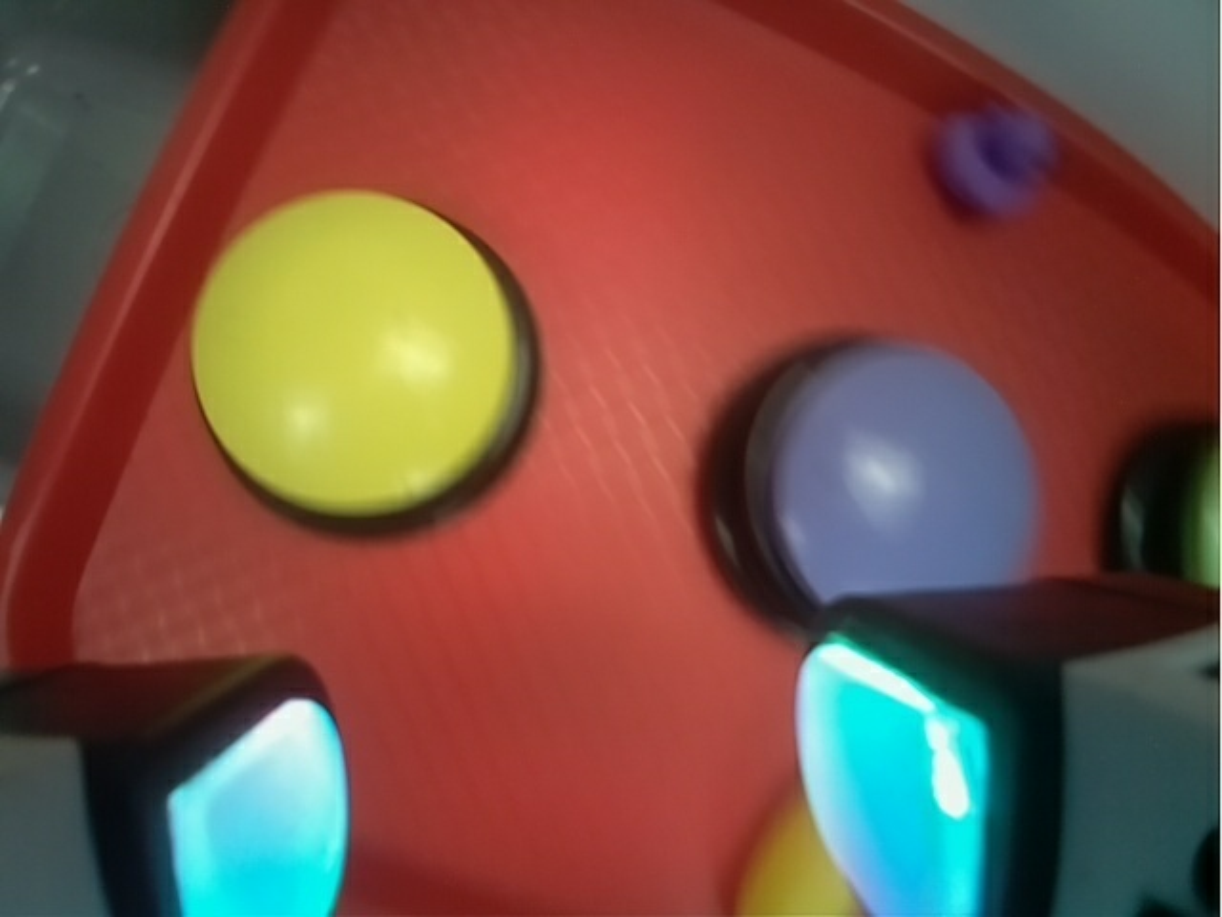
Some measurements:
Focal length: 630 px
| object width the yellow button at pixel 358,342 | 0.07 m |
